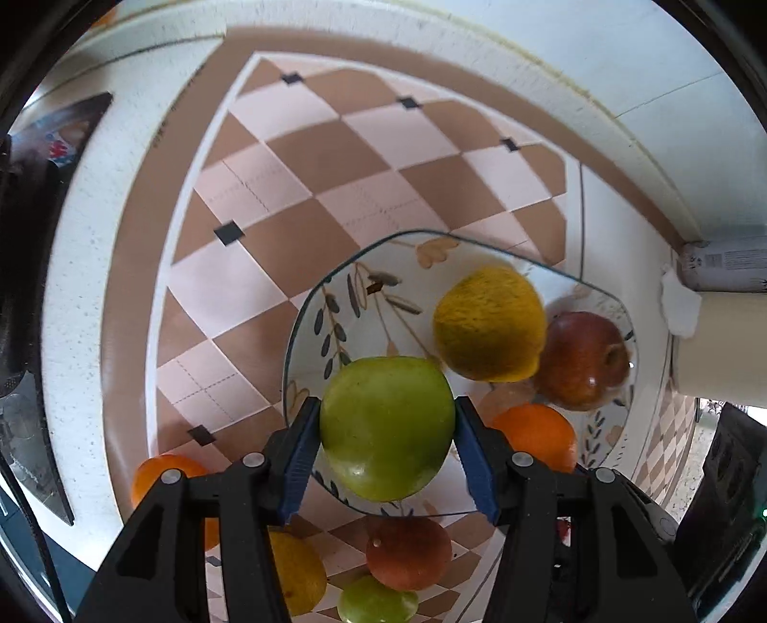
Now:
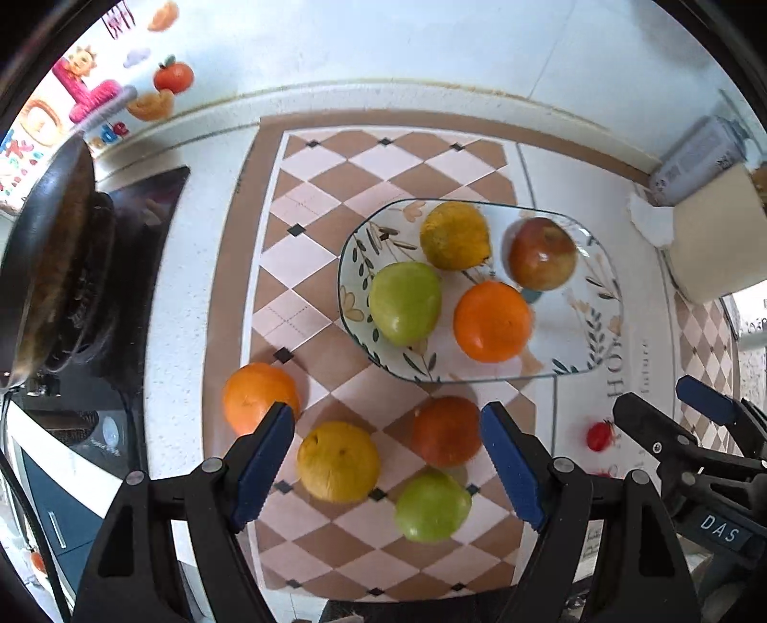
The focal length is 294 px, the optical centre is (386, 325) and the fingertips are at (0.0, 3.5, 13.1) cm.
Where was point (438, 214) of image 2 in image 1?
[487, 303]
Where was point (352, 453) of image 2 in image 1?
[297, 589]
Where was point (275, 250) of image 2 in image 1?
[192, 264]
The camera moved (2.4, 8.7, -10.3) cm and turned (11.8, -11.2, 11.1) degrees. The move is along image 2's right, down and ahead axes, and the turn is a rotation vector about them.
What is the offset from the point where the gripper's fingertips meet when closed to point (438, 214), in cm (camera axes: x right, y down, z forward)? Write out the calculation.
Match in image 1: (487, 303)
Lens distortion: small
Corrected for the turn = (487, 303) rotated by (-11.8, 11.2, -11.1) degrees = (556, 338)
Shift in y = 338 - 214 = 124 px
Pixels from centre = 338 - 325 = 13 px
Depth = (focal length × move down - pixels from centre × move ahead) / shift = (294 × 8.7 - 13 × (-10.3)) / 124 = (2557.8 - (-133.9)) / 124 = 2691.7 / 124 = 21.7 cm
Right of the camera ≈ 4.1 cm
Down from the camera ≈ -8.7 cm
From the fingertips = (right, down, depth) - fingertips = (4.1, -8.7, 21.7) - (0.0, 3.5, 13.1) = (4.1, -12.2, 8.6) cm
Between the fingers? no
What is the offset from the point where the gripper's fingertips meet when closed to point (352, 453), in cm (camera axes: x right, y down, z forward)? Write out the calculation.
Match in image 1: (297, 589)
Lens distortion: too large to triangulate
Depth ≈ 18.2 cm
Right of the camera ≈ -2.3 cm
Down from the camera ≈ 8.5 cm
From the fingertips = (right, down, depth) - fingertips = (-2.3, 8.5, 18.2) - (0.0, 3.5, 13.1) = (-2.3, 5.0, 5.1) cm
Between the fingers? no
